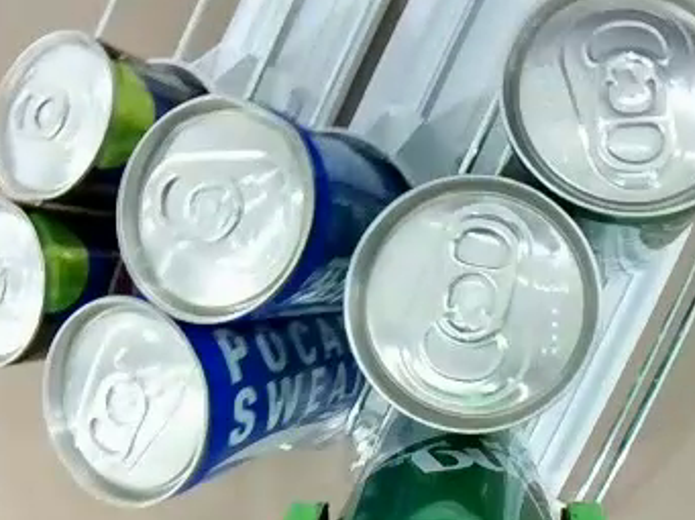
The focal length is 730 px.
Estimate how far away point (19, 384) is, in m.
0.356
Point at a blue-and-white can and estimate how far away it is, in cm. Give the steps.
Location: (247, 209)
Edge pixels: (220, 322), (285, 119)
Apparent size = √((285 − 220)² + (322 − 119)²) = 213 px
True size ≈ 4.8 cm
Depth = focal length × true size / apparent size = 730 × 4.8 / 213 = 16.5 cm
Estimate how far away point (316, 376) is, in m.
0.226
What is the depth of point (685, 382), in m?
0.272
